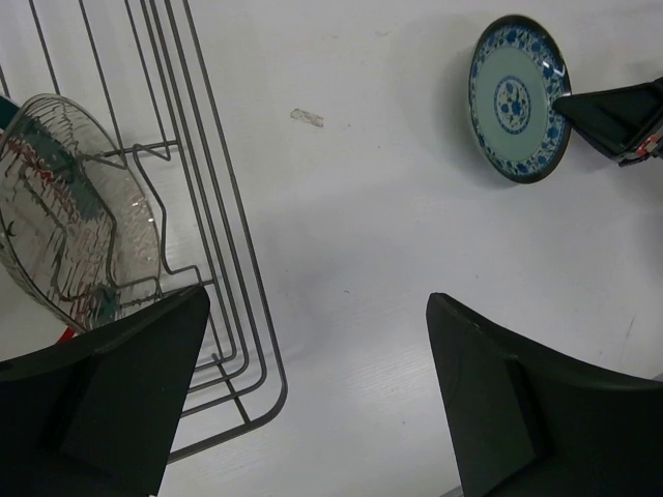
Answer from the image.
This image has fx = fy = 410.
Of pixel column 82, row 191 and pixel column 237, row 181, is the latter farther from the camera? Reply YES or NO.

YES.

camera to pixel column 393, row 475 distance pls
Measure in centimeters. A rough figure will do. Don't use digits.

Thirty-eight centimetres.

How far back from the lens is pixel column 519, row 313? Measure in centimeters. A rough figure will do. Don't use digits.

Forty-three centimetres.

